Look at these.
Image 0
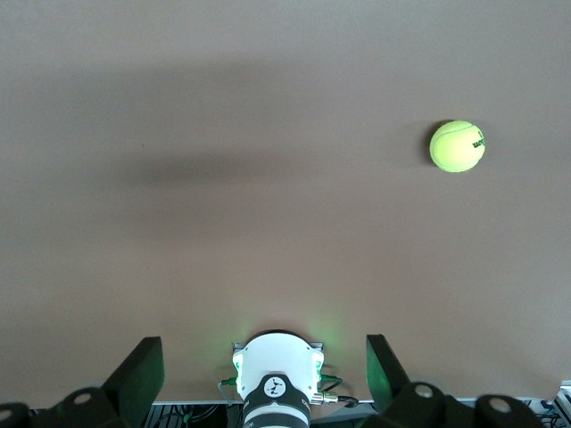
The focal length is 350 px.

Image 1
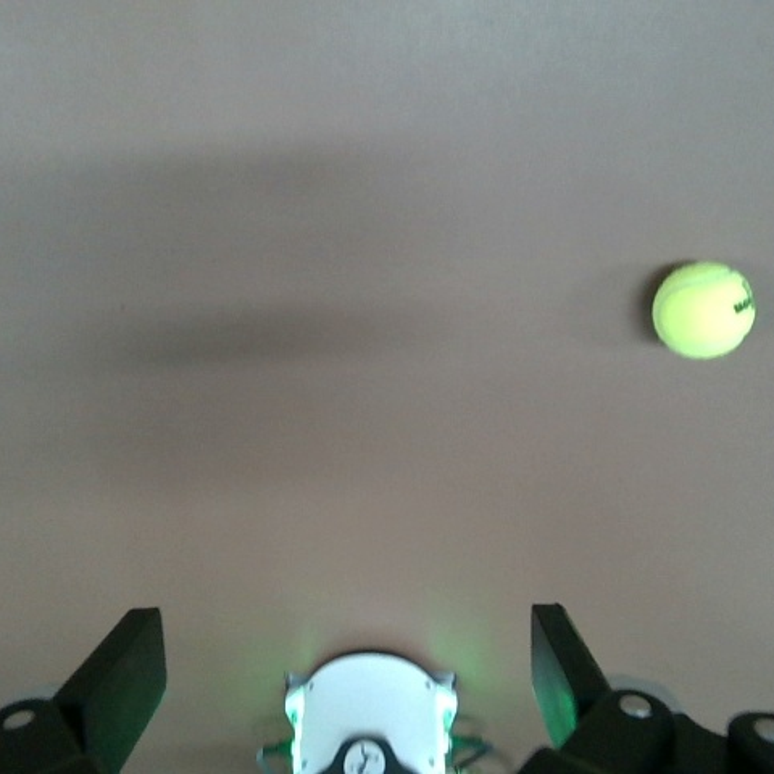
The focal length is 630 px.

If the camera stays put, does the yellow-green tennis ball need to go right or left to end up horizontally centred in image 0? left
